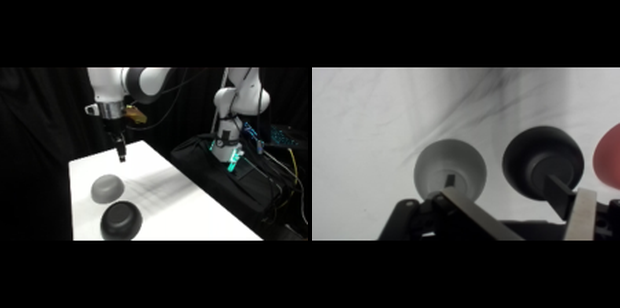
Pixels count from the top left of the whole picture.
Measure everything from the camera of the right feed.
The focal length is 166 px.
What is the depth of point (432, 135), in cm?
37.9
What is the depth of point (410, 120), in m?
0.369
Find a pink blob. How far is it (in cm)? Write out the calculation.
Location: (608, 153)
Edges: (606, 132), (606, 183)
Size in the image = 183 - 132 = 51 px
True size ≈ 12.1 cm
Distance = focal length · true size / size in the image = 166 · 12.1 / 51 = 39.4 cm
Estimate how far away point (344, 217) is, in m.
0.455
